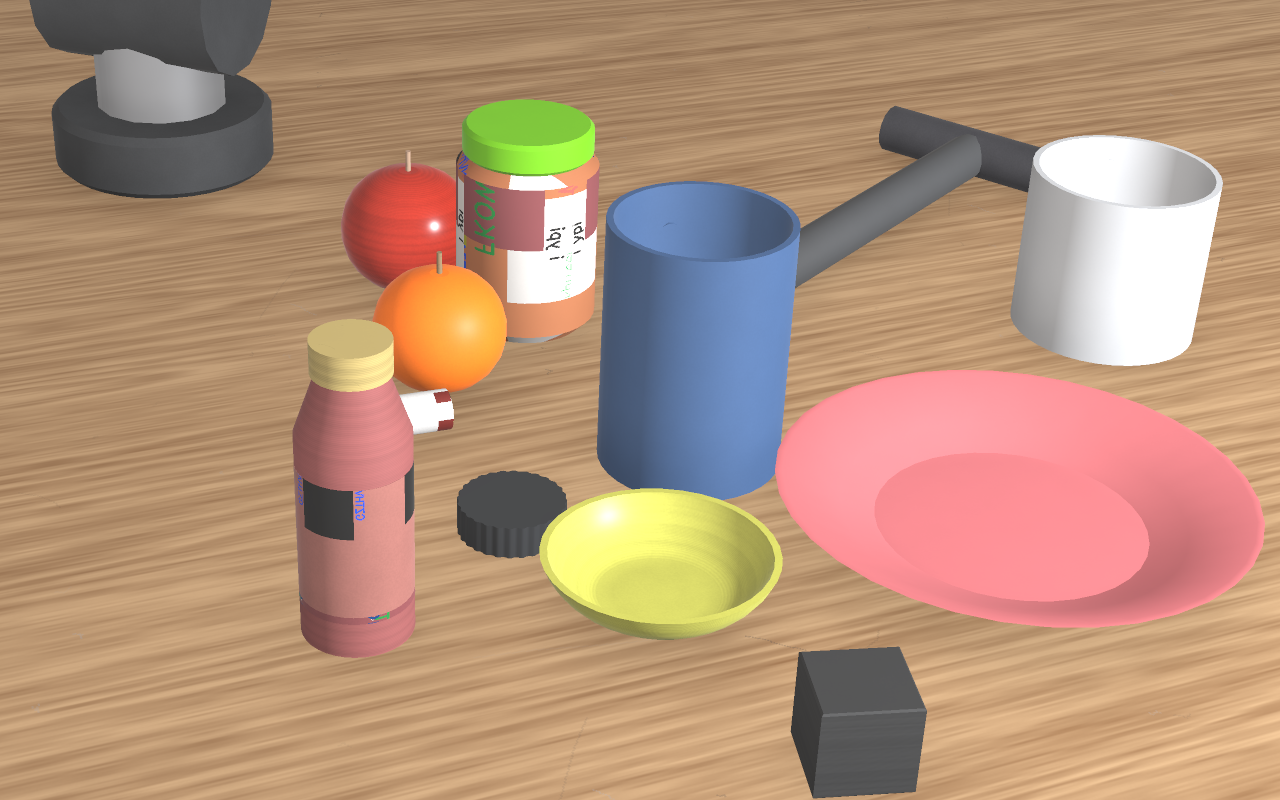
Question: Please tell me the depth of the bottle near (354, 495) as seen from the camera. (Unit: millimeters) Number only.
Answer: 727

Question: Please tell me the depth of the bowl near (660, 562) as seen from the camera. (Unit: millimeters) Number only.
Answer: 819

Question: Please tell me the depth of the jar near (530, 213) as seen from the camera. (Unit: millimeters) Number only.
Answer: 945

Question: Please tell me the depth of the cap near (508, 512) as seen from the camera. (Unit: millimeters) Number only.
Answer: 827

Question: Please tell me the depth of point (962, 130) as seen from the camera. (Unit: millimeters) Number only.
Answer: 1181

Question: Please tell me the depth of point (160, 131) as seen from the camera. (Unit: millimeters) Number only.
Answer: 1103

